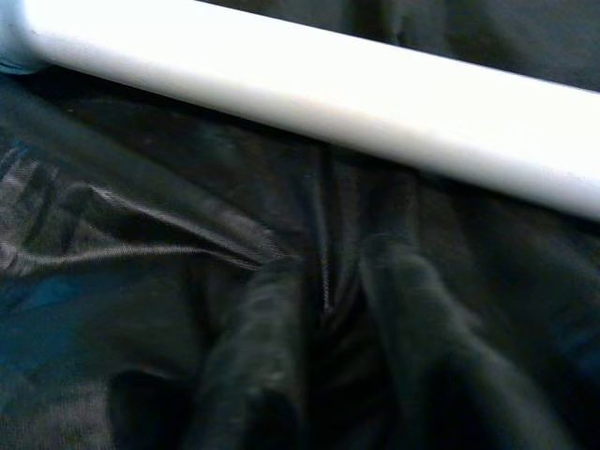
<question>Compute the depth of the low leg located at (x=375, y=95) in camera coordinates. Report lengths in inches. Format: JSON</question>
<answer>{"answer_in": 3.3}</answer>
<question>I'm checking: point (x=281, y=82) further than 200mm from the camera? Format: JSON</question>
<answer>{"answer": false}</answer>
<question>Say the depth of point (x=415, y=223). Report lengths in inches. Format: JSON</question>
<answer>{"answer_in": 3.9}</answer>
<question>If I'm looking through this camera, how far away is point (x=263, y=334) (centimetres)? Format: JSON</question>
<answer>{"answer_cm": 6.0}</answer>
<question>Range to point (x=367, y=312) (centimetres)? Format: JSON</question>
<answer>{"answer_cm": 9.0}</answer>
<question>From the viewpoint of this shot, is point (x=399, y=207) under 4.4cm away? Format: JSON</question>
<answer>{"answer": false}</answer>
